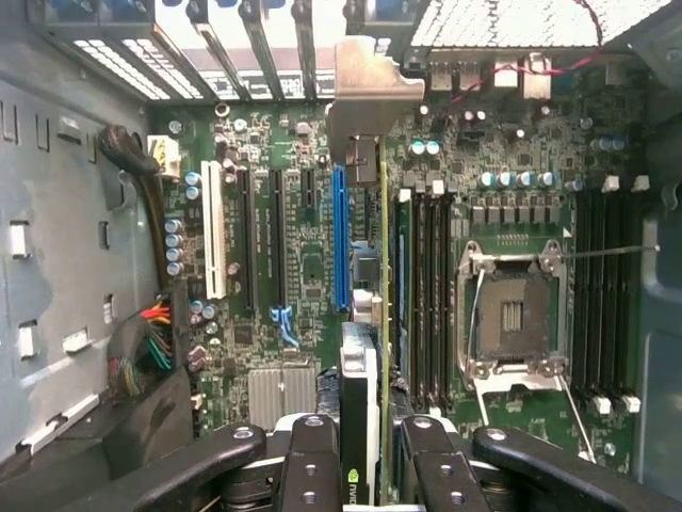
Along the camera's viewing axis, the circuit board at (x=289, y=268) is 28 centimetres out.
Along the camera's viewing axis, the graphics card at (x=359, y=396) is 12 centimetres out.
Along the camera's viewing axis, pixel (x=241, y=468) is 9 centimetres out.
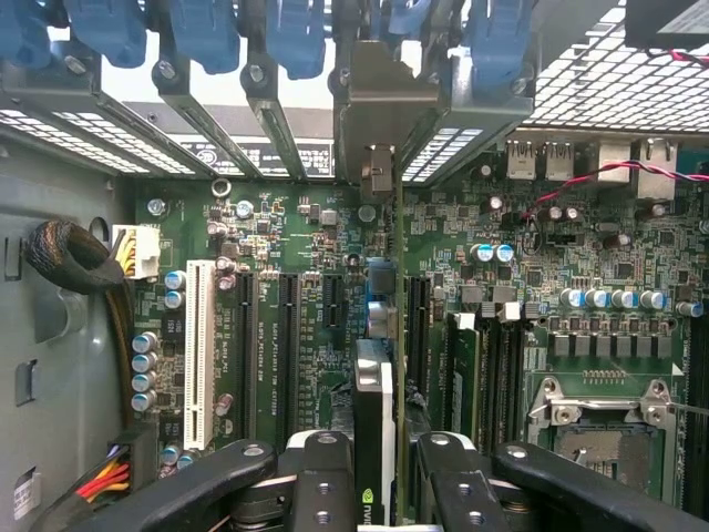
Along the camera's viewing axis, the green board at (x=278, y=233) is 21 centimetres out.
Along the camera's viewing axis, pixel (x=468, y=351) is 19 centimetres out.
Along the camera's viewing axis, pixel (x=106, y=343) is 20 centimetres out.
